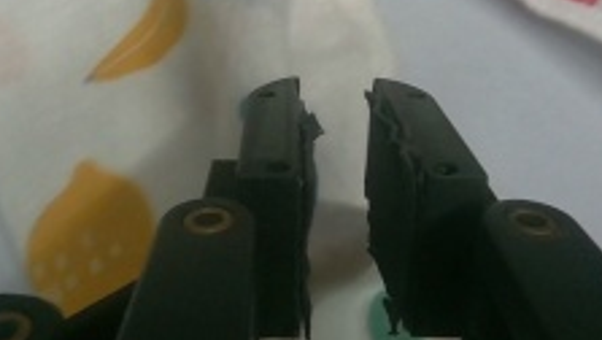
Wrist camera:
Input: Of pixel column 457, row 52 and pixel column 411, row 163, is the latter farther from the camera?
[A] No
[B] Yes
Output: A
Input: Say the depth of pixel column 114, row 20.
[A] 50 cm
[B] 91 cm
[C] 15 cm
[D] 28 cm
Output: C
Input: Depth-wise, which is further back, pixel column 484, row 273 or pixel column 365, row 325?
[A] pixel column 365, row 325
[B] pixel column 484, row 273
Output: A
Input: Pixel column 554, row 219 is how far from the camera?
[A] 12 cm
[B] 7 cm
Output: B
